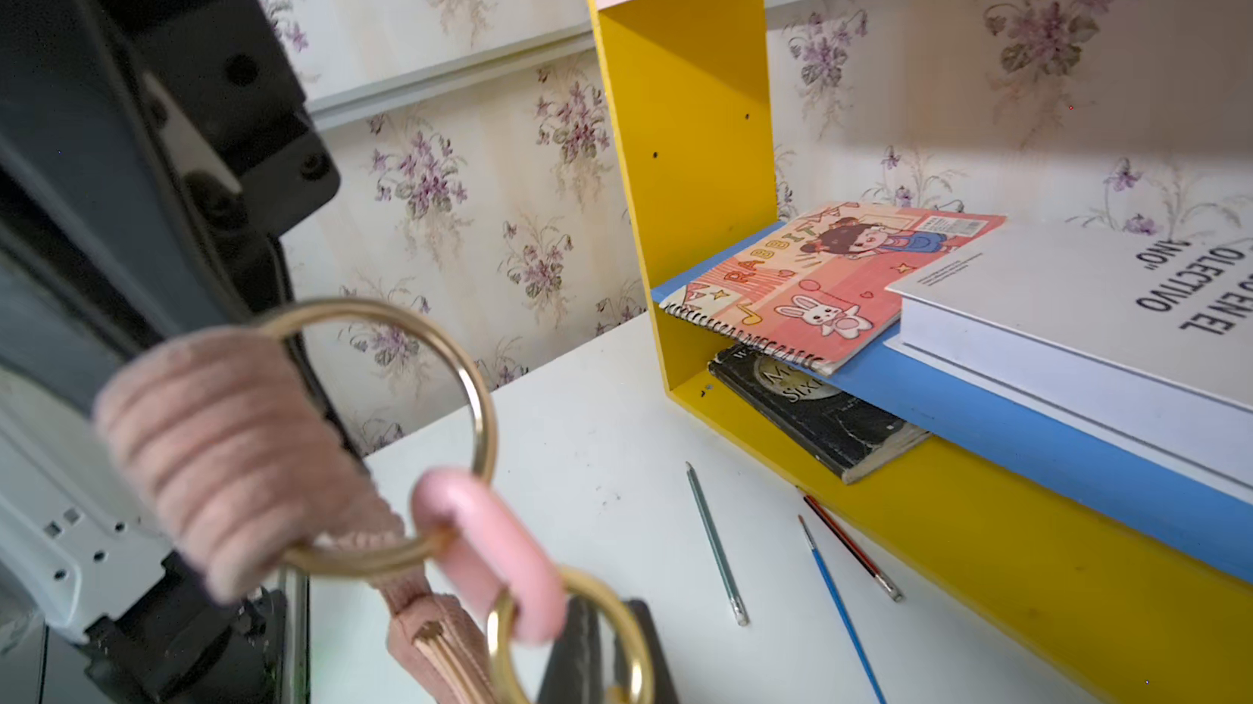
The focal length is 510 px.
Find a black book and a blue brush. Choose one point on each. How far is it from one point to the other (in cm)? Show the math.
Black book: pixel (852, 436), depth: about 47.1 cm
Blue brush: pixel (801, 518), depth: about 44.8 cm
Difference in the image plane: about 8.4 cm
Depth difference = 47.1 - 44.8 = 2.3 cm
Straight-line distance = sqrt(difference in the image plane^2 + depth difference^2) = sqrt(8.4^2 + 2.3^2) = 8.7 cm
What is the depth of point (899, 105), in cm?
56.9
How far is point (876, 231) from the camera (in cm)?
52.6
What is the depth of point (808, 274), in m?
0.48
